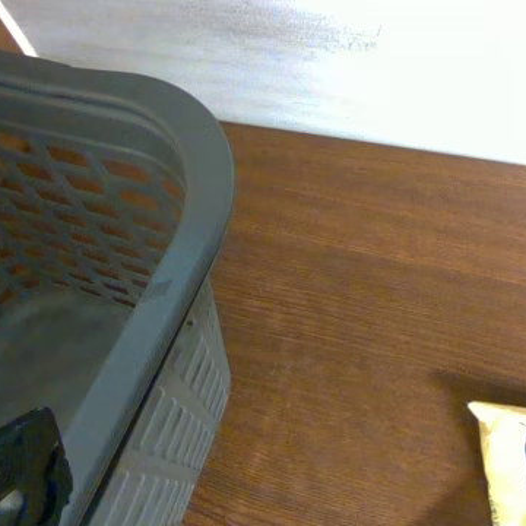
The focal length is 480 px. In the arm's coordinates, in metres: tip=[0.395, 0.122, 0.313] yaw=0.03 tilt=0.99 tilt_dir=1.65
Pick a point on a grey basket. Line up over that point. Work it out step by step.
Grey basket: at (70, 205)
Where the gripper would land: (326, 512)
Offset right in the image ≈ -0.152 m
Offset up in the image ≈ 0.163 m
Image right, in the arm's axes = (cos(yaw), sin(yaw)) = (cos(0.03), sin(0.03)) = (1.000, 0.030)
Image up, in the arm's axes = (-sin(yaw), cos(yaw)) = (-0.030, 1.000)
Move = offset right × image right + offset up × image up = -0.152 × (1.000, 0.030) + 0.163 × (-0.030, 1.000) = (-0.157, 0.158) m
New position = tip + move = (0.395, 0.122) + (-0.157, 0.158) = (0.238, 0.280) m
Distance to move = √((-0.157)² + 0.158²) = 0.223 m
Lined up before moving (within 0.02 m)? 0.223 ≥ 0.02, so no
